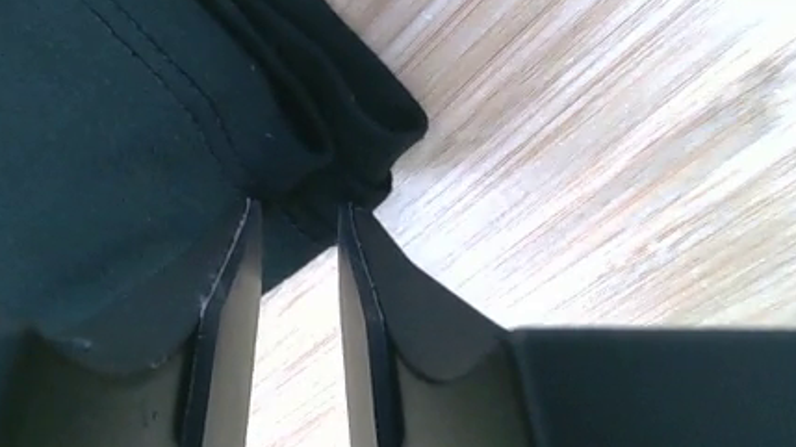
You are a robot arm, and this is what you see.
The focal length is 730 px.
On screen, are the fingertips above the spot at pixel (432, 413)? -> Yes.
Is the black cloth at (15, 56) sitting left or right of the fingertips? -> Left, I think.
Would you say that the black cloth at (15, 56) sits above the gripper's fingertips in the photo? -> Yes.
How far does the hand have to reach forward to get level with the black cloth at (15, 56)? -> The black cloth at (15, 56) is 40 mm ahead.
